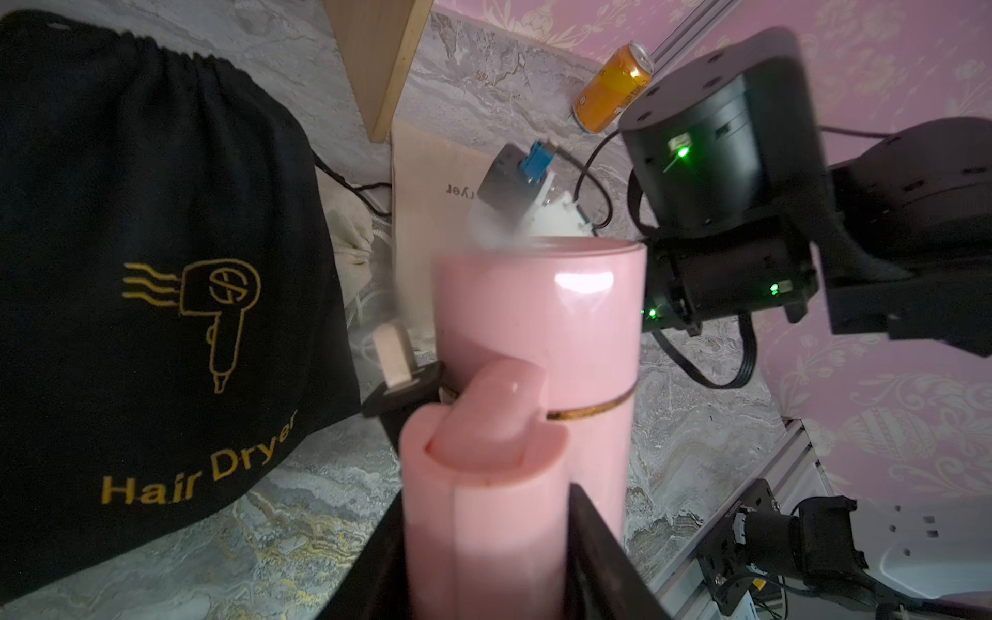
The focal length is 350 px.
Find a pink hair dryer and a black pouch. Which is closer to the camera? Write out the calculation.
Pink hair dryer: pixel (537, 323), depth ≈ 7.9 cm
Black pouch: pixel (161, 215), depth ≈ 13.8 cm
Comparison: 7.9 < 13.8
Closer to the camera: pink hair dryer
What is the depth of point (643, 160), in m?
0.161
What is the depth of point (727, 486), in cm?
48.0
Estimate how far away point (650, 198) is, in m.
0.176
